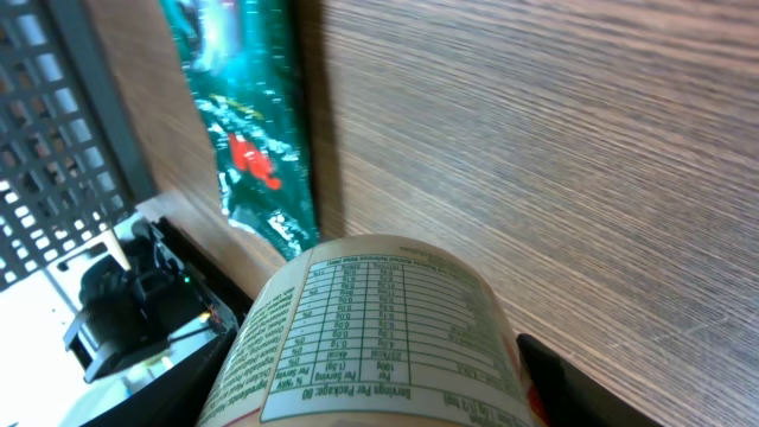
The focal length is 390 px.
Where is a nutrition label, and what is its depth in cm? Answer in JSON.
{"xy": [394, 349], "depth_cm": 6.3}
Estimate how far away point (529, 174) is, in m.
0.152
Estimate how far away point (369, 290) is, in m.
0.076
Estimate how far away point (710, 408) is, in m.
0.145
